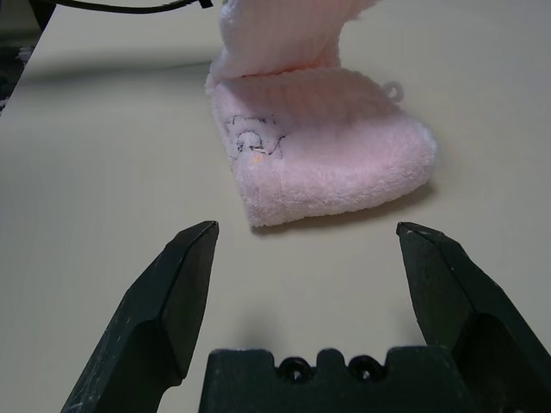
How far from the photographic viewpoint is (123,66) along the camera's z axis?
33.5 cm

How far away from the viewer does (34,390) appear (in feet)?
0.431

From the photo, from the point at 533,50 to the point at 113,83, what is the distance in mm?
495

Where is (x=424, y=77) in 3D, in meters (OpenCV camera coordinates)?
(0.158, -0.135, 0.350)

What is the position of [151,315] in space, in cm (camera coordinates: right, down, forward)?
(-2.7, 2.4, 7.5)

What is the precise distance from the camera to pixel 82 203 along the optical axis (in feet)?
0.665

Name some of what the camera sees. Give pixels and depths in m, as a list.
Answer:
- towel (318, 146): 0.214 m

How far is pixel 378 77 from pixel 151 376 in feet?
1.131

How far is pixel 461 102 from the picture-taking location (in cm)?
31.4

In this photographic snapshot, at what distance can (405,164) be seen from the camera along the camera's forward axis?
0.668 feet

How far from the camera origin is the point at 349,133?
22.1cm

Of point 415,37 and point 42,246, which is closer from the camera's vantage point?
point 42,246

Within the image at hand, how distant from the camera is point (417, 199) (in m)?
0.219

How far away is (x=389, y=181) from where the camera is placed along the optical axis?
20.2cm

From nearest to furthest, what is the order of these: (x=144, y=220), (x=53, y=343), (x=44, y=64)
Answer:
1. (x=53, y=343)
2. (x=144, y=220)
3. (x=44, y=64)

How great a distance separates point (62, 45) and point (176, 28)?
0.425 ft

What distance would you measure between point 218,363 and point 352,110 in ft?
0.685

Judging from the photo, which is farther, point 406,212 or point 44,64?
point 44,64
